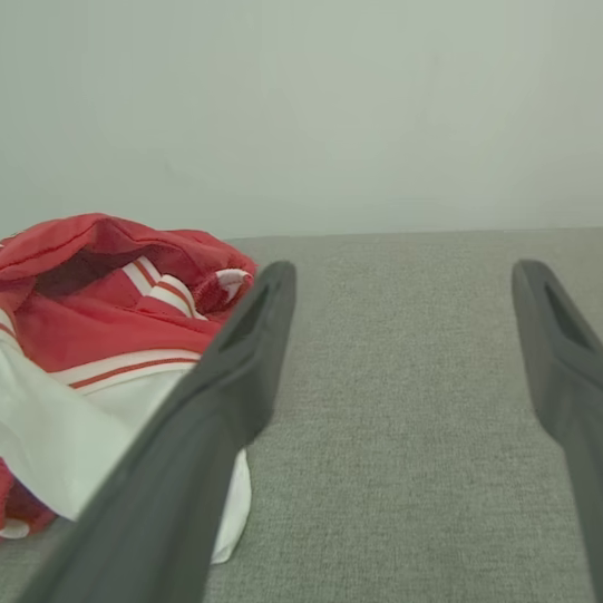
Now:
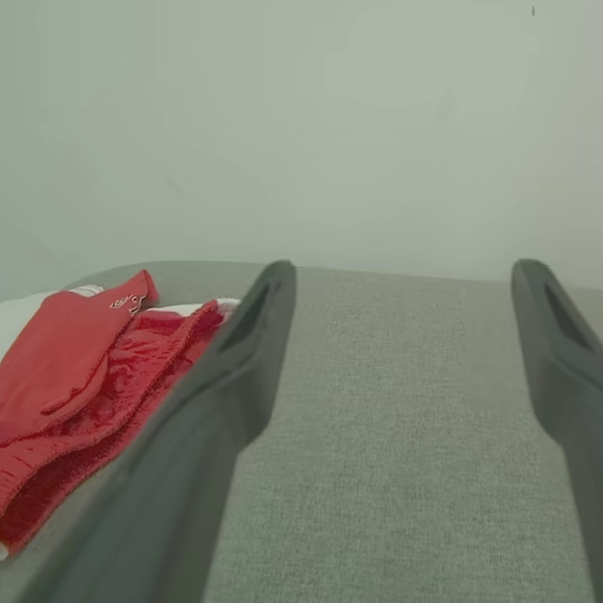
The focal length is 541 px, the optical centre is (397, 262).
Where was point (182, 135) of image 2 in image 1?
[173, 117]
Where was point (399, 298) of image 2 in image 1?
[406, 252]
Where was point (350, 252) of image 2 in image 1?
[356, 217]
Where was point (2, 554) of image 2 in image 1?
[23, 531]
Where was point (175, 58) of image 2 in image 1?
[156, 38]
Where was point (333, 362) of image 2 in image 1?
[343, 321]
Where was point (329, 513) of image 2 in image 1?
[348, 466]
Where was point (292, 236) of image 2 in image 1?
[296, 207]
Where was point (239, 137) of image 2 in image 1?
[230, 112]
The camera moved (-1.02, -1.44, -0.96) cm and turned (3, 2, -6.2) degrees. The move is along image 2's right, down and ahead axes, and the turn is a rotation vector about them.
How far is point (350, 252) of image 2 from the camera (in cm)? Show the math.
Match in image 1: (356, 217)
Lens distortion: small
Corrected for the turn = (356, 217) rotated by (-3, -2, 6.2) degrees = (341, 240)
Shift in y = 240 - 252 = -12 px
Pixels from centre = 240 - 262 = -22 px
Depth = (focal length * move down - pixels from centre * move ahead) / shift = (541 * (-1.44) - (-22) * (-0.96)) / (-12) = (-779.04 - 21.12) / (-12) = -800.16 / (-12) = 66.7 cm
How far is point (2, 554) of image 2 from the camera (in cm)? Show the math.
Match in image 1: (23, 531)
Lens distortion: too large to triangulate
Depth ≈ 22.1 cm
